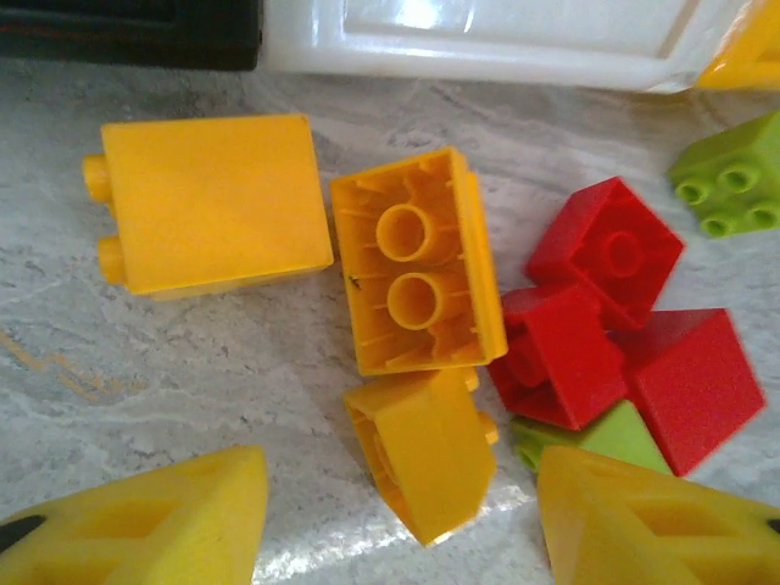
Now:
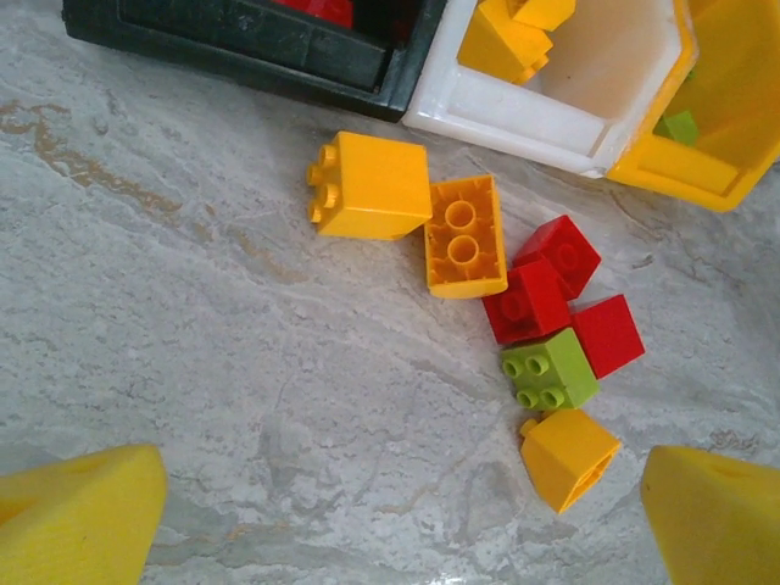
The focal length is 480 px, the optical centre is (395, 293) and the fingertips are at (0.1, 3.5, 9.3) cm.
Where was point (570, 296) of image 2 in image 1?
[630, 329]
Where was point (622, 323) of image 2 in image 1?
[722, 371]
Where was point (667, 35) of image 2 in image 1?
out of view
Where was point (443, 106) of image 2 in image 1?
[324, 23]
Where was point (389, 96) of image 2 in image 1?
[205, 22]
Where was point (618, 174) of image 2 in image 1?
[721, 78]
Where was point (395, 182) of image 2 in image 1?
[240, 210]
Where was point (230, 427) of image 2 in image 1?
out of view
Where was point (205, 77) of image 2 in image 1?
out of view
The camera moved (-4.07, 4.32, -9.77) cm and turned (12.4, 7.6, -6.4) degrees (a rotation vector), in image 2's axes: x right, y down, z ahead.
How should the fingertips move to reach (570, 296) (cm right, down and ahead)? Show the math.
Match in image 1: (630, 329)
Lens distortion: small
With the camera's turn undone = (630, 329) rotated by (-12.4, -7.6, 6.4) degrees = (553, 455)
Disparity in y = 455 - 296 = 159 px
Pixels from centre = 455 - 293 = 162 px
Depth = (focal length * move down - pixels from centre * move ahead) / disparity = (480 * 4.32 - 162 * (-9.77)) / 159 = (2073.6 - (-1582.74)) / 159 = 3656.34 / 159 = 23.0 cm
Right of the camera = (x - centre x) * depth / focal length = (570 - 395) * 23.0 / 480 = 8.4 cm
Down from the camera = (y - centre y) * depth / focal length = (296 - 293) * 23.0 / 480 = 0.1 cm
From the fingertips = (right, down, depth) - fingertips = (8.4, 0.1, 23.0) - (0.1, 3.5, 9.3) = (8.3, -3.4, 13.7) cm
Would closing now pinch that exact spot? no
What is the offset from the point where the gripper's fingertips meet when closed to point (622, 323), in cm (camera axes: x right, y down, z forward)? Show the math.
Match in image 1: (722, 371)
Lens distortion: small
With the camera's turn undone = (722, 371) rotated by (-12.4, -7.6, 6.4) degrees = (638, 506)
Disparity in y = 506 - 323 = 183 px
Pixels from centre = 506 - 293 = 213 px
Depth = (focal length * move down - pixels from centre * move ahead) / disparity = (480 * 4.32 - 213 * (-9.77)) / 183 = (2073.6 - (-2081.01)) / 183 = 4154.61 / 183 = 22.7 cm
Right of the camera = (x - centre x) * depth / focal length = (622 - 395) * 22.7 / 480 = 10.7 cm
Down from the camera = (y - centre y) * depth / focal length = (323 - 293) * 22.7 / 480 = 1.4 cm
From the fingertips = (right, down, depth) - fingertips = (10.7, 1.4, 22.7) - (0.1, 3.5, 9.3) = (10.6, -2.1, 13.4) cm
Would closing now pinch that exact spot? no
